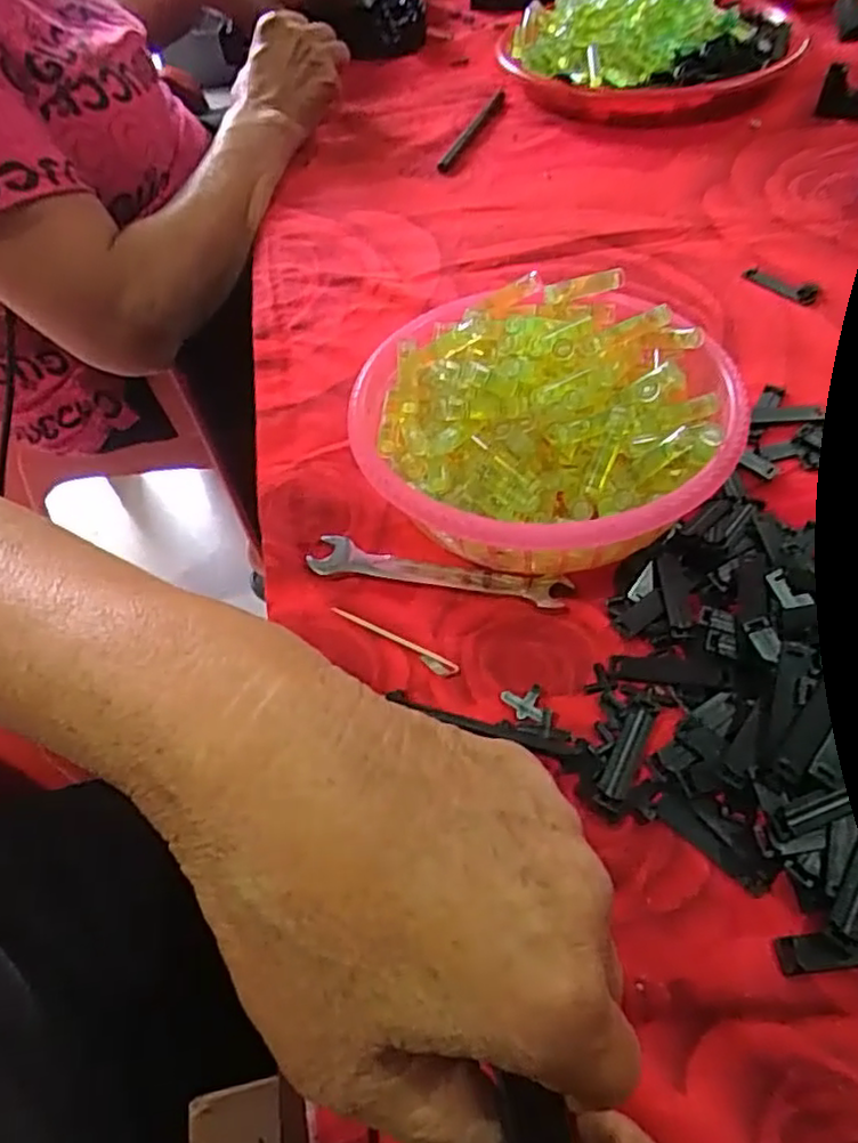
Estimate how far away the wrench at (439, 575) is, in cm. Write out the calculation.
Edge pixels: (308, 555), (563, 592)
True size parallel to the image plane ≈ 11.5 cm
Size in pixels = √((563 - 308)² + (592 - 555)²) = 258 px
Focal length ≈ 750 px
Depth = focal length × true size / size in pixels = 750 × 11.5 / 258 = 33.4 cm
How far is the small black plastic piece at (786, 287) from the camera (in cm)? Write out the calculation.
Edge pixels: (742, 276), (820, 298)
True size parallel to the image plane ≈ 4.9 cm
Size in pixels = √((820 - 742)² + (298 - 276)²) = 81 px
Depth = focal length × true size / size in pixels = 750 × 4.9 / 81 = 45.4 cm
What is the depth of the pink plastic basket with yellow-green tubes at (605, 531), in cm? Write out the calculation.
Edge pixels: (346, 429), (748, 429)
True size parallel to the image plane ≈ 18.6 cm
Size in pixels = 748 - 346 = 402 px
Depth = focal length × true size / size in pixels = 750 × 18.6 / 402 = 34.7 cm
